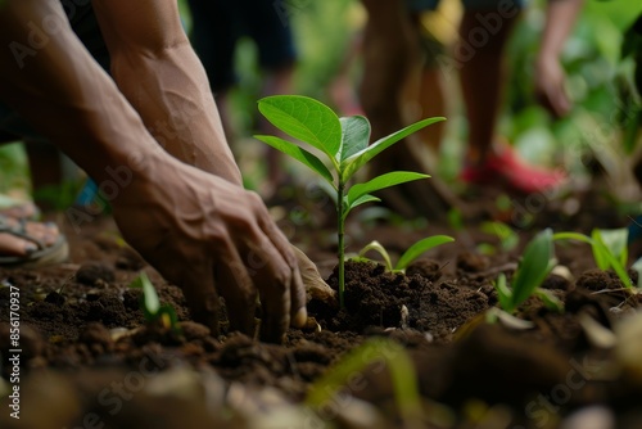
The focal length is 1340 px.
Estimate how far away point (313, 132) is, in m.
1.50
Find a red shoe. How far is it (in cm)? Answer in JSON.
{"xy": [512, 174], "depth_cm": 321.7}
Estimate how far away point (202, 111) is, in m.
1.60
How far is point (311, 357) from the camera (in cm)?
134.0
